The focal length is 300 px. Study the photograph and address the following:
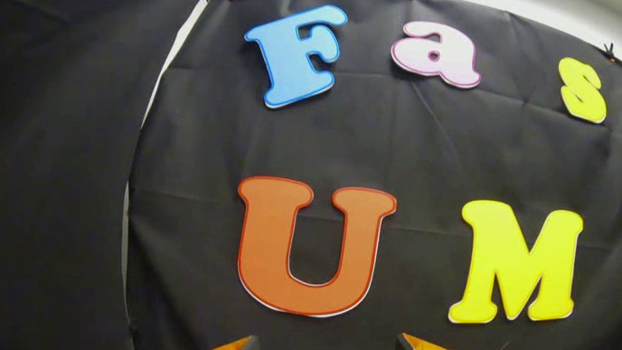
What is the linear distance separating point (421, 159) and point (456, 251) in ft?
0.75

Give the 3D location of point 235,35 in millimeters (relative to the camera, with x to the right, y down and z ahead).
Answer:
(-223, -459, 722)

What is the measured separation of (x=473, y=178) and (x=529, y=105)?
0.30 metres

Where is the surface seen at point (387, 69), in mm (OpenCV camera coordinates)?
(175, -295, 637)

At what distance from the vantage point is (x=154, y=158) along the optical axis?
61.1 centimetres

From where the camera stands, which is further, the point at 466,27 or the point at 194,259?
the point at 466,27

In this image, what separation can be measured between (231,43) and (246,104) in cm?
25.2

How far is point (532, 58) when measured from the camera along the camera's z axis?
58.3cm

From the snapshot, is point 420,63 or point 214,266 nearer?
point 214,266

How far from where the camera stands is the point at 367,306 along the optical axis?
490mm

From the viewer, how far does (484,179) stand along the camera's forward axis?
1.771 ft

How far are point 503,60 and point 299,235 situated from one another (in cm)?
73.6

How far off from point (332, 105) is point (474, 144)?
330 millimetres

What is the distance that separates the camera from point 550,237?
46.9 cm

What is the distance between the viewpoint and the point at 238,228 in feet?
1.85

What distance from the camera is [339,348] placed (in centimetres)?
46.7

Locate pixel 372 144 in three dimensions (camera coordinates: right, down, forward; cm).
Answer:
(12.6, -7.5, 59.0)

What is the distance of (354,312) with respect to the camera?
489 mm

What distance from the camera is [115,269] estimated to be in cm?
49.3

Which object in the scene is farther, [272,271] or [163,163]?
[163,163]

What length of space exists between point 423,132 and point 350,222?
273 mm
